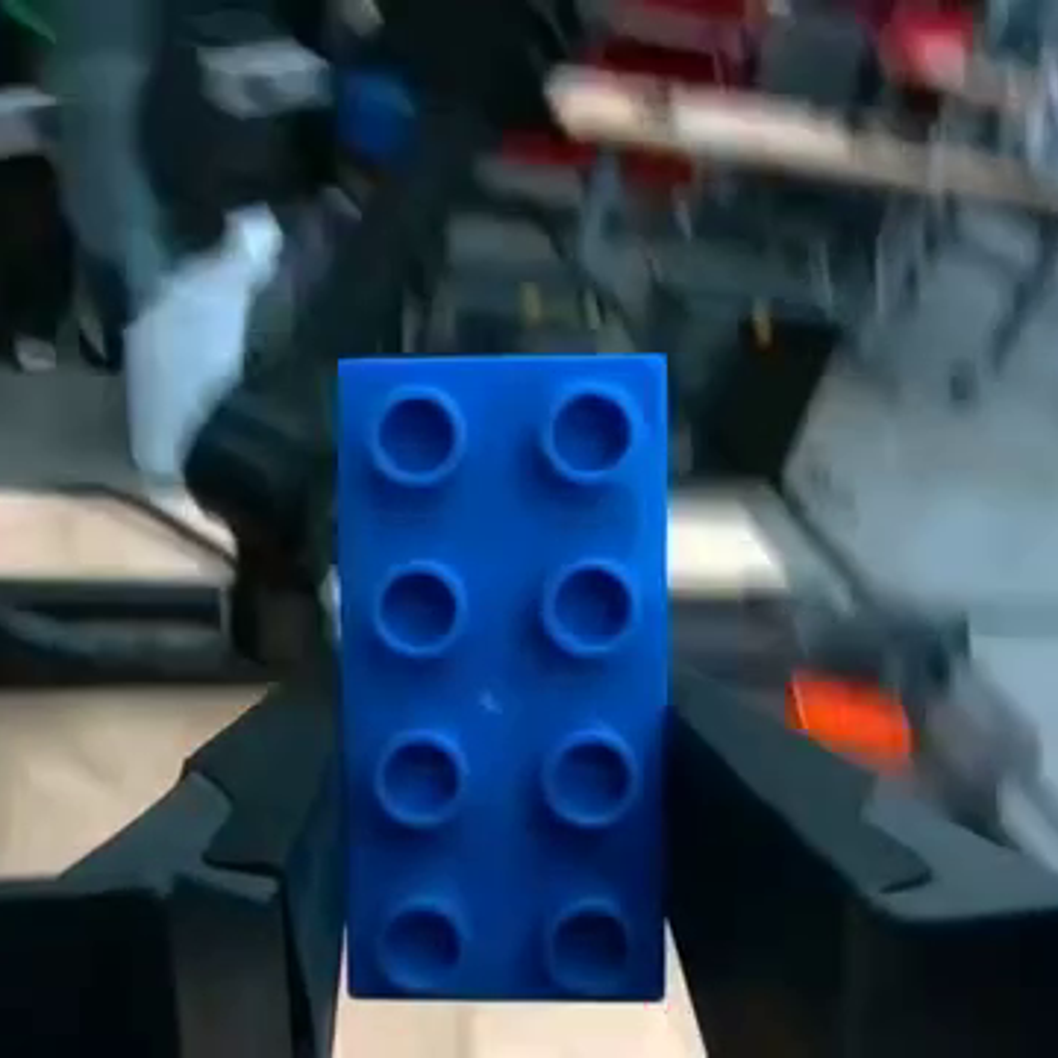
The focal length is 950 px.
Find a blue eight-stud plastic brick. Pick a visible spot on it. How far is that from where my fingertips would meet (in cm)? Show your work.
Where the fingertips would meet: pixel (506, 694), depth ≈ 10.9 cm
Blue eight-stud plastic brick: pixel (504, 674), depth ≈ 8.5 cm
Forward = object depth - fingertip depth = 8.5 - 10.9 = -2.4 cm
Right of the fingertips ≈ -0.2 cm
Down from the fingertips ≈ -0.6 cm
Straight-line distance = √(forward² + right² + down²) = √((-2.4)² + (-0.2)² + (-0.6)²) = 2.5 cm
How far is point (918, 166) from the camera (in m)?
3.014
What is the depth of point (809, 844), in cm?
6.6
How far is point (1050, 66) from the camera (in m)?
3.114
